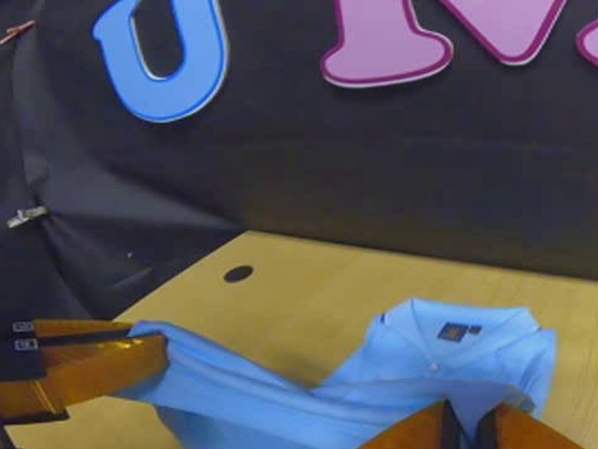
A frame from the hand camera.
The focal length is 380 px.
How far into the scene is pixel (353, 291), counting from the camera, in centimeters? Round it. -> About 51 cm
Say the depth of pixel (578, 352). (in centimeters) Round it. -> About 28 cm
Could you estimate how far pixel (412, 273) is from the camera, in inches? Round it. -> About 20 in
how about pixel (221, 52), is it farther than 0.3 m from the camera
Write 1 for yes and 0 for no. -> 1
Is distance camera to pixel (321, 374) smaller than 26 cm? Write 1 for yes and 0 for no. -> 0
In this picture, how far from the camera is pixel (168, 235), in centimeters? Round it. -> About 82 cm
